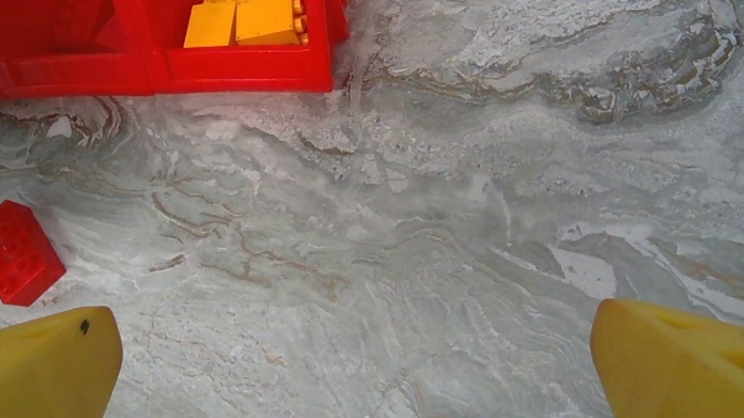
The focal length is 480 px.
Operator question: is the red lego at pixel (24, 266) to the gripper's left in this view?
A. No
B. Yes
B. Yes
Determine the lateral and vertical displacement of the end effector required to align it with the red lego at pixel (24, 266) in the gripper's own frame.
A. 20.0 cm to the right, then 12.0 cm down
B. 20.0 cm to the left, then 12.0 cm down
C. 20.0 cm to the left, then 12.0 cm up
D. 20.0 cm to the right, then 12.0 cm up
B. 20.0 cm to the left, then 12.0 cm down
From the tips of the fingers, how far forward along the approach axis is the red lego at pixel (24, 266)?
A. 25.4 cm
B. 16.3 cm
B. 16.3 cm
